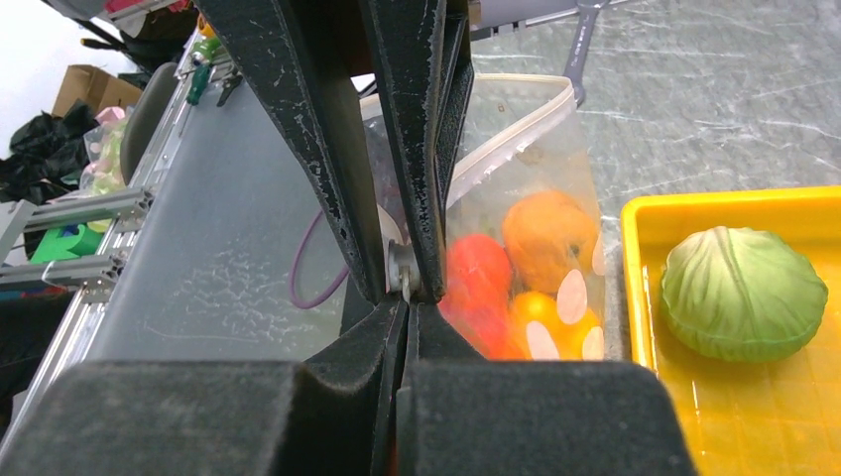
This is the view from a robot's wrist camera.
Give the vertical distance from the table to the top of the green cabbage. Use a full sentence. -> Measured up from the table, the highest point of the green cabbage is at 3.4 inches.
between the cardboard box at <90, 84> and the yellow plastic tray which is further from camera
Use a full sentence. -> Checking the cardboard box at <90, 84> against the yellow plastic tray, the farther from the camera turns out to be the cardboard box.
